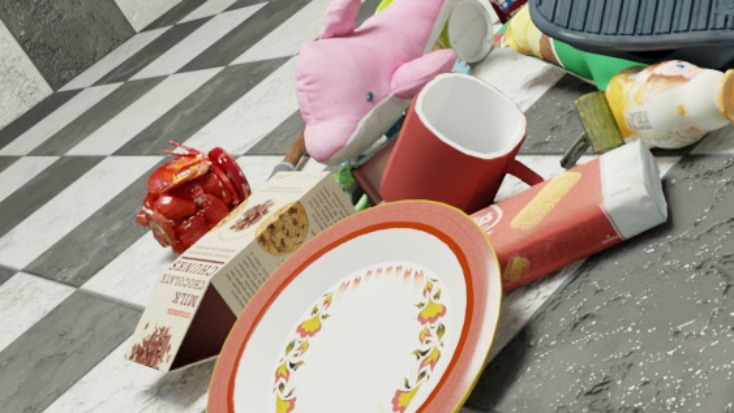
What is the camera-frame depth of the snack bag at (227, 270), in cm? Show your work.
Opposite edges: (327, 172), (140, 365)
Physical size parallel to the image plane ≈ 22.5 cm
Apparent size = √((327 − 140)² + (365 − 172)²) = 269 px
Focal length ≈ 1200 px
Depth = focal length × physical size ÷ apparent size = 1200 × 22.5 ÷ 269 = 100.4 cm
